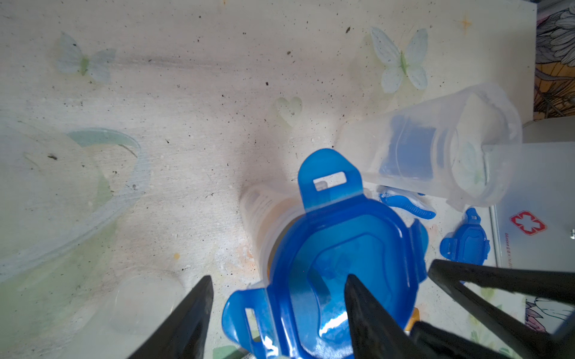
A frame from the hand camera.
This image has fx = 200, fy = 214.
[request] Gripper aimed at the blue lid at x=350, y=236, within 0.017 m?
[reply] no
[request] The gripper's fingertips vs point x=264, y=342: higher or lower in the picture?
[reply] higher
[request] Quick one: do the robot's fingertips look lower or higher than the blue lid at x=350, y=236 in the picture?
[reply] lower
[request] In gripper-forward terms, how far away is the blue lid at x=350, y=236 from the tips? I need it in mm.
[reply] 16
